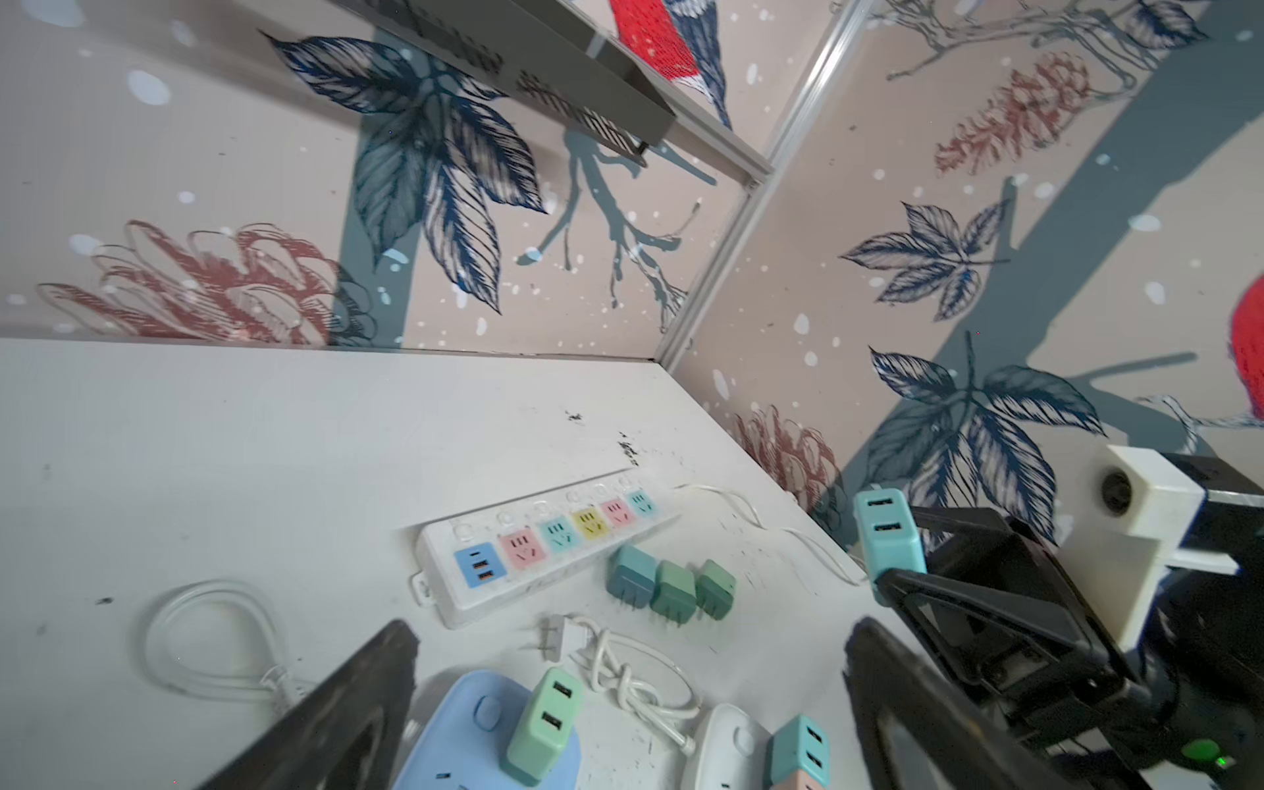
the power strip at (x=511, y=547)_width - 83 mm
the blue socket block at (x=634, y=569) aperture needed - 48 mm
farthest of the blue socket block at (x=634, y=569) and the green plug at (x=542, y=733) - the blue socket block
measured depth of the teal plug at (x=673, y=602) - 440 mm
